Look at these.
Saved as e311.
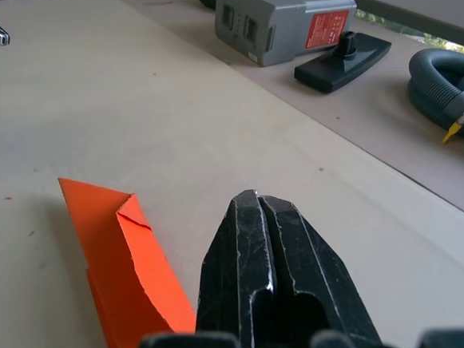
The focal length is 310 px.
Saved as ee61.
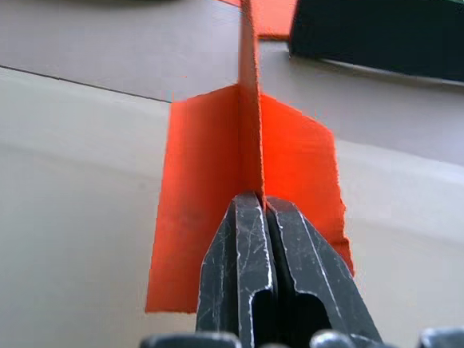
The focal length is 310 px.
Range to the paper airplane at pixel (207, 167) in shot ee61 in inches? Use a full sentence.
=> The paper airplane at pixel (207, 167) in shot ee61 is at a depth of 4.7 inches.
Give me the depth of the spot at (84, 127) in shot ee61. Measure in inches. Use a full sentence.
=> From the look of it, the spot at (84, 127) in shot ee61 is 5.7 inches from the camera.
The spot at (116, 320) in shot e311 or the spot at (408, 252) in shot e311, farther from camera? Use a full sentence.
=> Checking the spot at (116, 320) in shot e311 against the spot at (408, 252) in shot e311, the farther from the camera turns out to be the spot at (408, 252) in shot e311.
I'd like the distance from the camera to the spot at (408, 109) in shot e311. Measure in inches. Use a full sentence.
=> The spot at (408, 109) in shot e311 is at a depth of 12.3 inches.
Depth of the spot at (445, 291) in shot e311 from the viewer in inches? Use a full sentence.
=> The range from the camera to the spot at (445, 291) in shot e311 is 6.9 inches.
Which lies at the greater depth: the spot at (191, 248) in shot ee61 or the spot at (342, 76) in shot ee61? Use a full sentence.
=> Of the pair the spot at (191, 248) in shot ee61 and the spot at (342, 76) in shot ee61, the one farther out is the spot at (342, 76) in shot ee61.
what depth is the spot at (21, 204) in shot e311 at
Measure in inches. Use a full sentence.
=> The camera sees the spot at (21, 204) in shot e311 at a depth of 7.8 inches.
